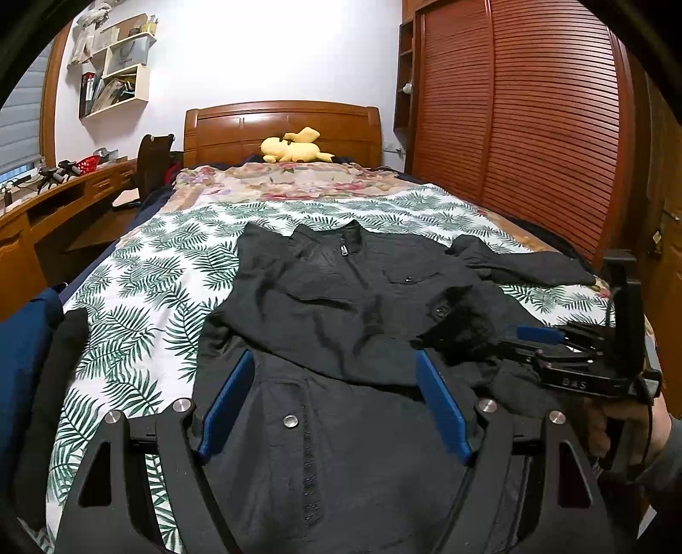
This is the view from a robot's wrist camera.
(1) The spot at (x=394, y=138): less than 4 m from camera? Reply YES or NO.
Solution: YES.
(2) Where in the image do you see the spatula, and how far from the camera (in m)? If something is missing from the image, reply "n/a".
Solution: n/a
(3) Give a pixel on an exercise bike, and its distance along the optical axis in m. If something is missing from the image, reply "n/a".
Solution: n/a
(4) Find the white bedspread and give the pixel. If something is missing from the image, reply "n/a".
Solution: (x=141, y=307)
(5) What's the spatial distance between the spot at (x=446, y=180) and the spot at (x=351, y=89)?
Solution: 1.006 m.
